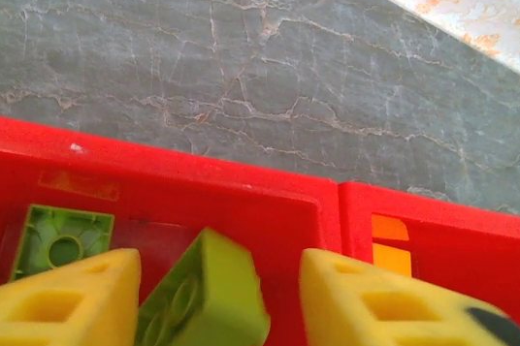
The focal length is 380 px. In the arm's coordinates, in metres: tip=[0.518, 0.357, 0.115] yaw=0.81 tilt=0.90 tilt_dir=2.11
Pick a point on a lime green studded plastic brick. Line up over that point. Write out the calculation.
Lime green studded plastic brick: at (59, 236)
Where the gripper would land: (161, 274)
Gap right in the picture: about -0.044 m
Gap up in the picture: about 0.012 m
Picture right, in the arm's axes = (cos(yaw), sin(yaw)) = (cos(0.81), sin(0.81)) = (0.689, 0.724)
Picture up, in the arm's axes = (-sin(yaw), cos(yaw)) = (-0.724, 0.689)
Move = gap right * picture right + gap up * picture up = -0.044 * (0.689, 0.724) + 0.012 * (-0.724, 0.689) = (-0.039, -0.024) m
New position = tip + move = (0.518, 0.357) + (-0.039, -0.024) = (0.479, 0.333) m
Distance to move = sqrt((-0.039)^2 + (-0.024)^2) = 0.046 m
Lined up before the move (within 0.02 m)? 0.046 >= 0.02, so no
